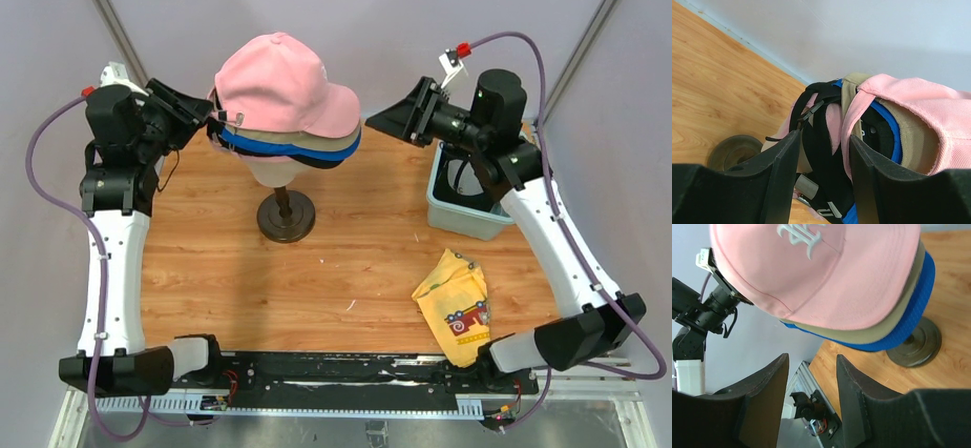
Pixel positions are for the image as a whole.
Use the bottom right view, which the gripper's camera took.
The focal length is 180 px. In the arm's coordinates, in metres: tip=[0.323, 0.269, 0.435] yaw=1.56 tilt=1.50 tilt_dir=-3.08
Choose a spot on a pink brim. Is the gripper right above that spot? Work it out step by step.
Pink brim: at (826, 275)
Spot straight below the gripper: (966, 419)
Error right in the picture ≈ 0.013 m, after correcting for the viewing angle (in raw pixels, the point is left of the landing spot)
Error up in the picture ≈ 0.101 m
Picture right, in the arm's axes = (cos(yaw), sin(yaw)) = (cos(1.56), sin(1.56)) = (0.011, 1.000)
Picture up, in the arm's axes = (-sin(yaw), cos(yaw)) = (-1.000, 0.011)
Move = error right × picture right + error up × picture up = 0.013 × (0.011, 1.000) + 0.101 × (-1.000, 0.011) = (-0.101, 0.014) m
Target = tip + move = (0.323, 0.269) + (-0.101, 0.014) = (0.222, 0.283) m
Distance to move = √((-0.101)² + 0.014²) = 0.102 m
Lined up (within 0.02 m)? 0.102 ≥ 0.02, so no
